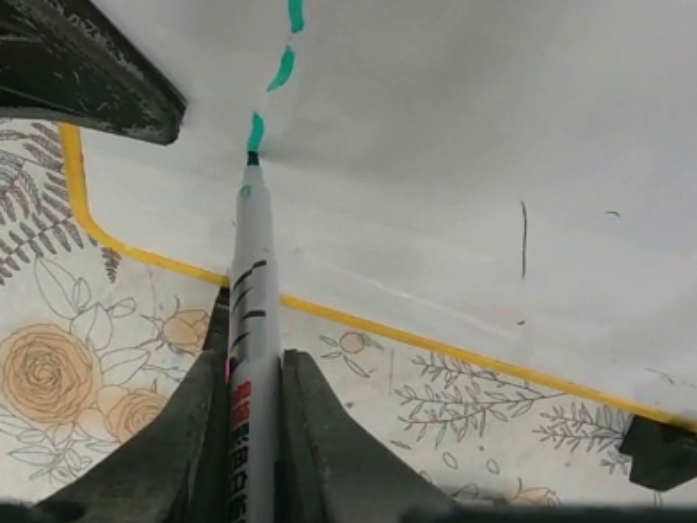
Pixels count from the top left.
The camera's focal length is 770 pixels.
Prompt: How far is pixel column 461, row 157 from where the picture was taken? Round it.
Response: 17 centimeters

Prompt: How far is pixel column 457, row 449 from where the picture was taken? Round it.
Response: 28 centimeters

Prompt: How far is pixel column 338, row 2 from where the picture was taken? Round it.
Response: 14 centimeters

Prompt: How far is pixel column 25, row 80 from where the picture was taken? Round it.
Response: 16 centimeters

Prompt: How far is pixel column 219, row 297 from where the picture was taken? Round it.
Response: 26 centimeters

Prompt: How far is pixel column 616, row 472 from where the picture was taken? Round it.
Response: 29 centimeters

Prompt: From this vantage point, how far off is pixel column 589, row 443? Round it.
Response: 29 centimeters

